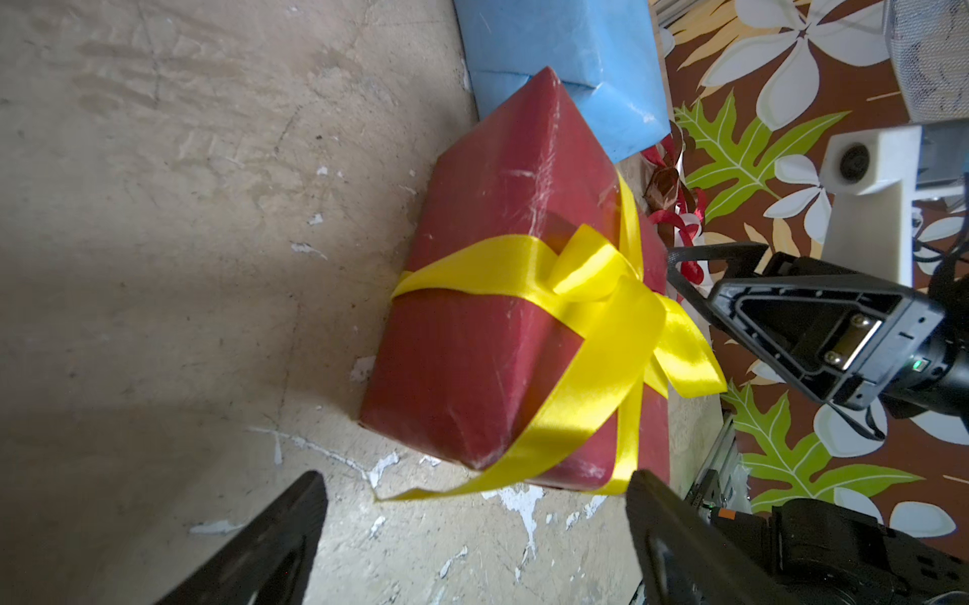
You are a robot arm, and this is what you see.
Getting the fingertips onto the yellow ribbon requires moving 5 centimetres right, 3 centimetres up and 3 centimetres forward.
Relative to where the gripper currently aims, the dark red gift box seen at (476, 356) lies 0 centimetres left and 3 centimetres up.
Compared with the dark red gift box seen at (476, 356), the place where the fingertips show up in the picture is lower.
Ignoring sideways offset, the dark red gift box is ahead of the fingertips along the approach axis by 2 centimetres.
